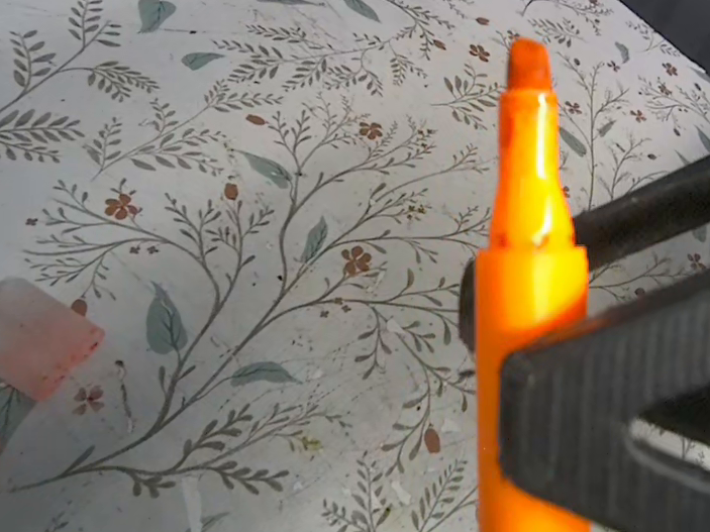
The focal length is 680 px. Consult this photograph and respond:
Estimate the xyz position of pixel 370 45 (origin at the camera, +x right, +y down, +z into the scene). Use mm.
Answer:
(13, -137, 454)

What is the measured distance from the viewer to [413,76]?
448 mm

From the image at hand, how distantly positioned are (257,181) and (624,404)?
1.016 feet

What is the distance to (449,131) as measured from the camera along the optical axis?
1.402 feet

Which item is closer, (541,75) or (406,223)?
(541,75)

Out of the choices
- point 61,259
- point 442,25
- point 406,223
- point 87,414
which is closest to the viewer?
point 87,414

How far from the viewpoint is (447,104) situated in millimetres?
442

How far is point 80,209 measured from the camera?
0.339 metres

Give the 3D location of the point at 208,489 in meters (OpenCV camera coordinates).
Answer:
(-0.049, 0.076, 0.284)

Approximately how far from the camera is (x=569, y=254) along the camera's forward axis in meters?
0.083

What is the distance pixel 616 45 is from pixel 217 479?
17.70 inches

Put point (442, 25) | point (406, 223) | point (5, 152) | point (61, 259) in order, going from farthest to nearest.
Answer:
point (442, 25) > point (406, 223) > point (5, 152) > point (61, 259)

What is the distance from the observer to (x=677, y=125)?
1.639ft

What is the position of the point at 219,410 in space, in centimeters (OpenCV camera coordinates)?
(-4.9, 5.2, 30.2)

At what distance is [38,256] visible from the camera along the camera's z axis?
32.1 cm

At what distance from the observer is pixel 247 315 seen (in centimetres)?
32.8

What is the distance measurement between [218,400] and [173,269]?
0.062 m

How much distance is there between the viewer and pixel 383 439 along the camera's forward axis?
0.309 meters

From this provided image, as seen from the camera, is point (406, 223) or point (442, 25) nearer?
point (406, 223)

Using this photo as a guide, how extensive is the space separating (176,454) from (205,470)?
12 mm

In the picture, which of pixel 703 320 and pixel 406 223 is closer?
pixel 703 320

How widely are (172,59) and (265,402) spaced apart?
0.194m

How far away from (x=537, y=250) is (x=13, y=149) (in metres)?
0.316
